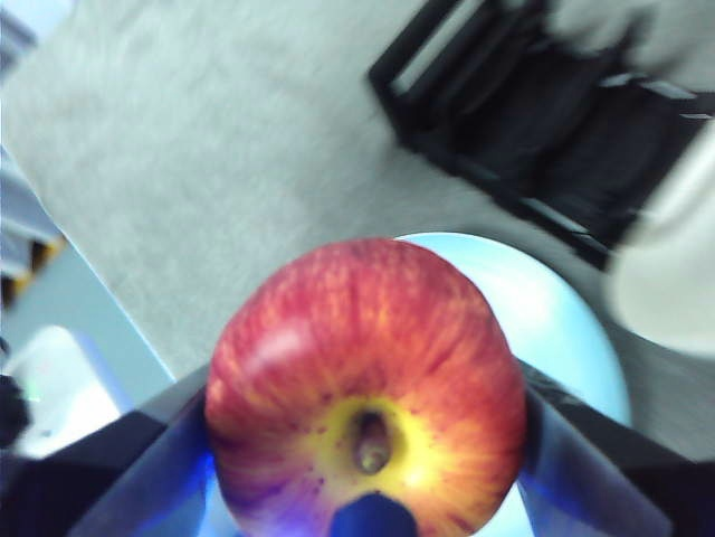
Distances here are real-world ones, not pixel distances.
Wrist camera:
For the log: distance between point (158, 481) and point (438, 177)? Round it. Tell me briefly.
Best guess: 11 inches.
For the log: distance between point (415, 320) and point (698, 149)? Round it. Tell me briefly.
Best guess: 10 inches.
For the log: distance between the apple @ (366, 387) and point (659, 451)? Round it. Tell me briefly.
Best guess: 2 inches.
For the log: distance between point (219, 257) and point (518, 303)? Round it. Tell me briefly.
Best guess: 9 inches.
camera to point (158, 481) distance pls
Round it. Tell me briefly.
Approximately 4 inches.
